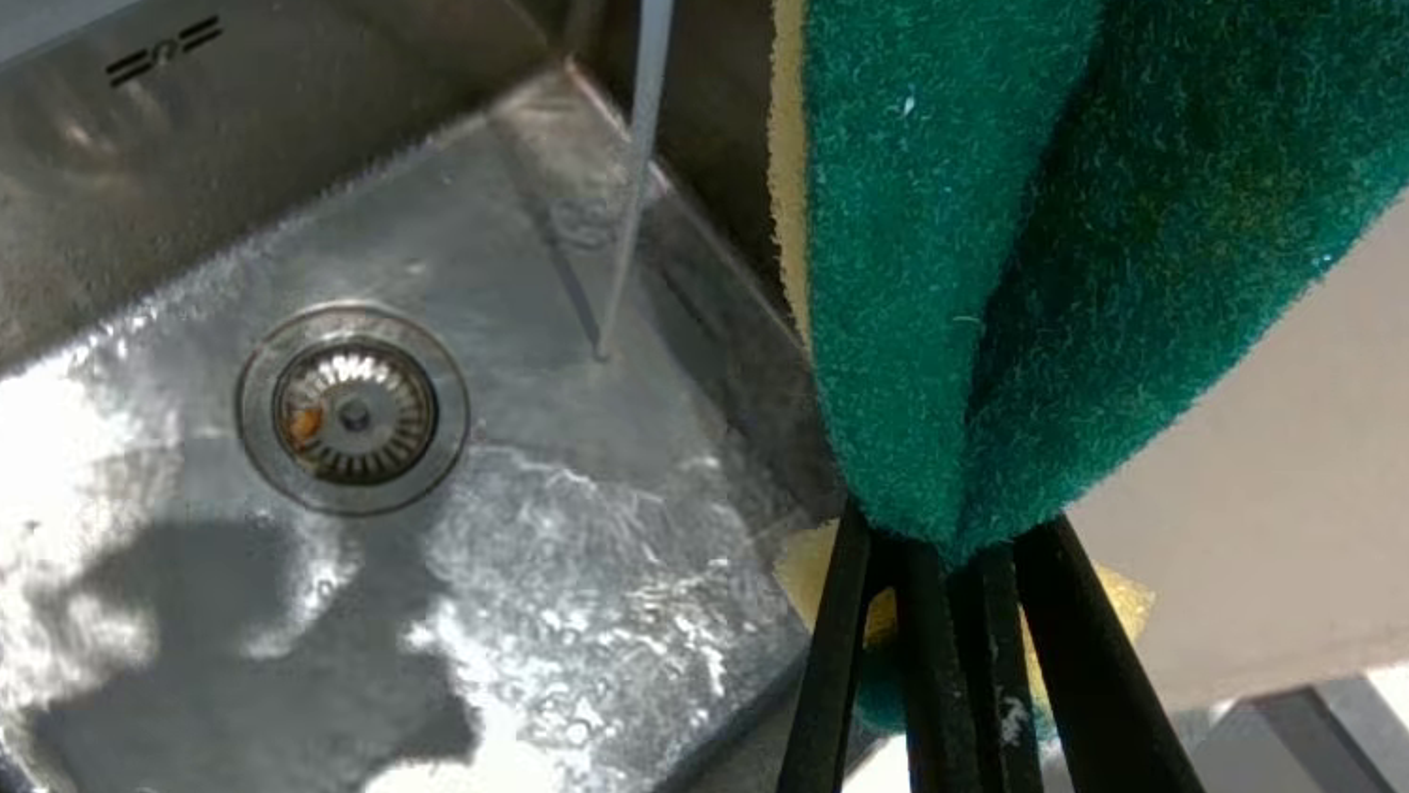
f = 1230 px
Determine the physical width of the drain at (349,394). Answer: About 11.4 centimeters across.
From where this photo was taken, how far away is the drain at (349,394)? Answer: Depth: 64.7 centimeters.
